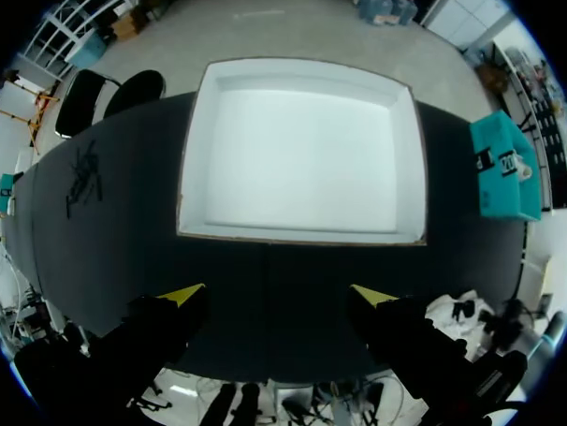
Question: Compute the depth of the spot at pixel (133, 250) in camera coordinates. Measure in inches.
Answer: approx. 13.4 in

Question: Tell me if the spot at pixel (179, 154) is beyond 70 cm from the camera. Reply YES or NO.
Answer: NO

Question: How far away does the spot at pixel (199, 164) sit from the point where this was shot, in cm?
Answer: approx. 29.9 cm

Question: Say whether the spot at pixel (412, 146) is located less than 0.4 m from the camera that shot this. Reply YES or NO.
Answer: YES

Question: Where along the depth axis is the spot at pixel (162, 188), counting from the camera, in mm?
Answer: approx. 344 mm

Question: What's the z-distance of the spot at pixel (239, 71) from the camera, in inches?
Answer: approx. 10.9 in

